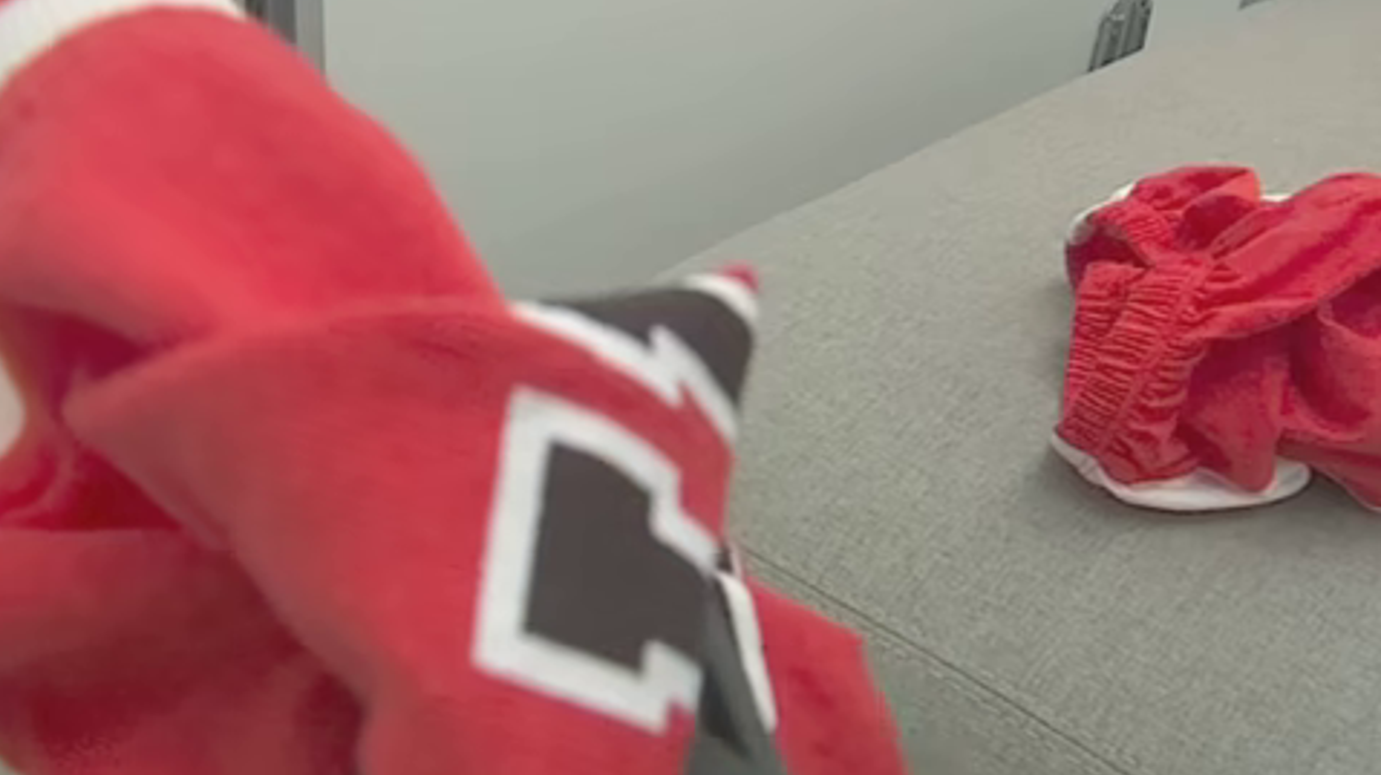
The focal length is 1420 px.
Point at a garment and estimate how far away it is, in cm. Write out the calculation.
Position in the image: (1339, 329)
Edges: (1340, 483), (1377, 177)
Apparent size = sqrt((1377 - 1340)^2 + (483 - 177)^2) = 308 px
Actual size ≈ 9.7 cm
Distance from the camera = focal length * actual size / apparent size = 1420 * 9.7 / 308 = 44.7 cm
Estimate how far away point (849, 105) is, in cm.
120.1
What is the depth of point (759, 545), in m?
0.486
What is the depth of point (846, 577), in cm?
46.7
